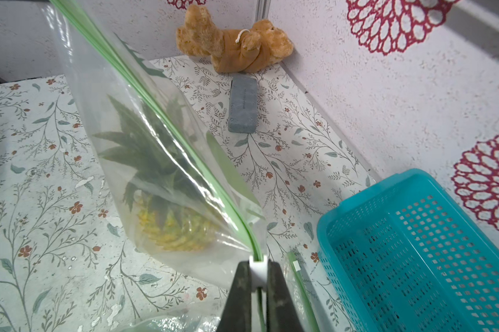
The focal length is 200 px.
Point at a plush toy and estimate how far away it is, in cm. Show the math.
Location: (246, 50)
Opposite edges: (177, 32), (288, 55)
Size in pixels = sqrt((288 - 177)^2 + (55 - 32)^2) = 113 px
Real size ≈ 30.4 cm
Depth = focal length * real size / size in pixels = 200 * 30.4 / 113 = 53.8 cm
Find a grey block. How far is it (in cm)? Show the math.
Location: (242, 114)
Opposite edges: (229, 103), (256, 104)
Size in pixels = sqrt((256 - 229)^2 + (104 - 103)^2) = 27 px
Real size ≈ 6.7 cm
Depth = focal length * real size / size in pixels = 200 * 6.7 / 27 = 49.6 cm
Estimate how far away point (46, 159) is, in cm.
37.6
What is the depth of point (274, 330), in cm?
6.0
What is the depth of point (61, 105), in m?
0.441
